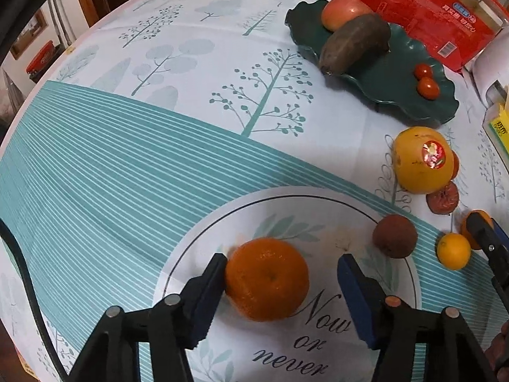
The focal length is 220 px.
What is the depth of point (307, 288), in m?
0.109
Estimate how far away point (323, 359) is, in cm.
12.0
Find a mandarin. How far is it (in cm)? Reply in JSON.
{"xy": [267, 279], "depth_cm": 9.8}
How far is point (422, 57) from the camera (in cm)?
22.2
